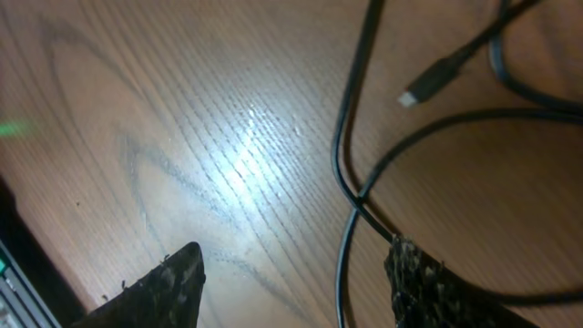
Of point (170, 32) and point (536, 56), which is a longer way from the camera? Answer in a sentence.
Answer:
Point (170, 32), it's more distant.
Of point (342, 288) and point (523, 258), which lies nearer to the camera? Tell me briefly.
Answer:
Point (523, 258), it seems.
Which sits further from the lens, point (312, 225) or point (110, 188)? Answer in a sentence.
Answer:
Point (110, 188) lies farther out.
How far apart, point to point, are point (312, 225) and point (536, 56)? Tell me briefly.
Answer:
Around 14.2 centimeters, point to point.
What's the distance between point (550, 148) and point (523, 258)? Tell me briefly.
Answer:
5.8 centimeters
What distance is point (550, 148) from the camera at? Tell me briefly.
Answer:
Close to 13.9 centimeters.
